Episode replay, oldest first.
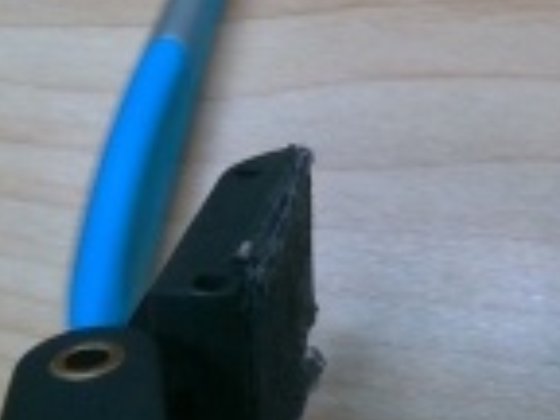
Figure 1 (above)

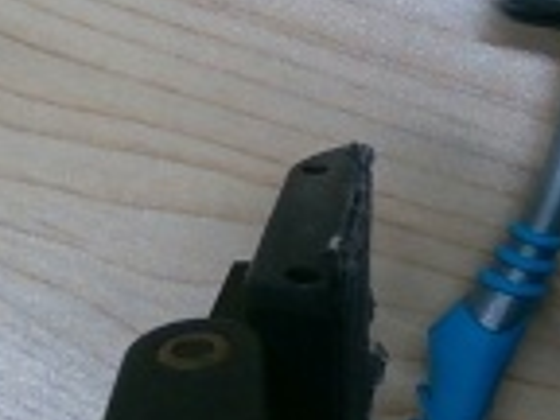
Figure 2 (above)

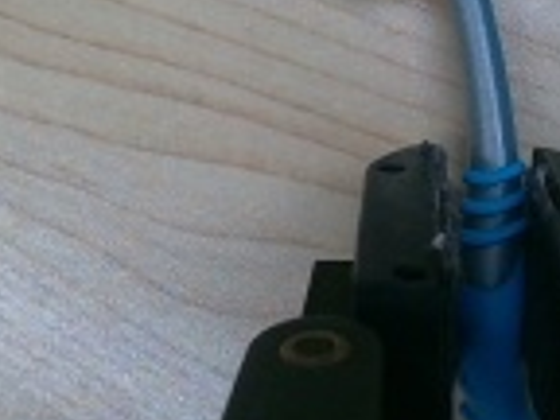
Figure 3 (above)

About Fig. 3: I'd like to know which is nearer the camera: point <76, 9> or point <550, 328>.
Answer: point <550, 328>
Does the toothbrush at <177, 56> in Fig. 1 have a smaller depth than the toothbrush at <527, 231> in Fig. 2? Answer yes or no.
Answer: no
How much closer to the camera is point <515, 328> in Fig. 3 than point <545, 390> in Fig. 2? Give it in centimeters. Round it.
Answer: 3 centimeters
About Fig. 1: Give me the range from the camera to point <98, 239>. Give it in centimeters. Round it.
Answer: 12 centimeters
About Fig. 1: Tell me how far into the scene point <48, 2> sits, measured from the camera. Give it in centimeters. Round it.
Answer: 16 centimeters
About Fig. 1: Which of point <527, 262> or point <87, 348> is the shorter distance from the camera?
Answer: point <87, 348>
